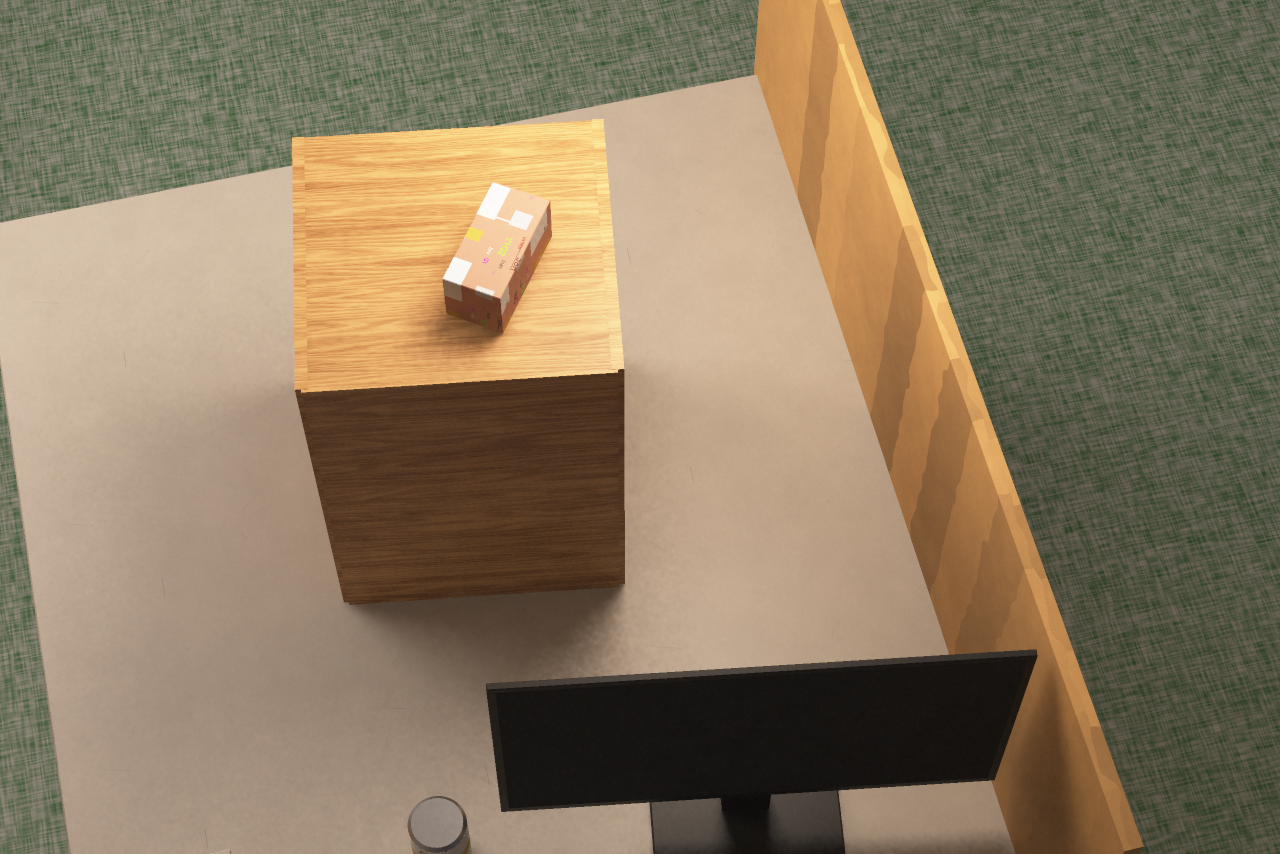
Operator: What's the range from the camera to the can at 439,827 (m)? Round it. Return JSON.
Robot: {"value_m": 2.8}
Operator: So how far away from us is the point at 568,561 in this picture (m)? Round it. Return JSON.
Robot: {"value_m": 3.0}
Operator: In this picture, how far from the camera is the box at 497,257 (m)? Round it. Return JSON.
Robot: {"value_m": 2.6}
Operator: camera to the point at 784,500 distance pls
Give it in m. Round it. Return JSON.
Robot: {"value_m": 3.1}
Operator: What is the depth value of the point at 611,839 (m)? Round it. Return JSON.
Robot: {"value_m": 2.9}
Operator: The can at 439,827 is how far from the box at 497,257 (m)? Round it. Return JSON.
Robot: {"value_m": 0.6}
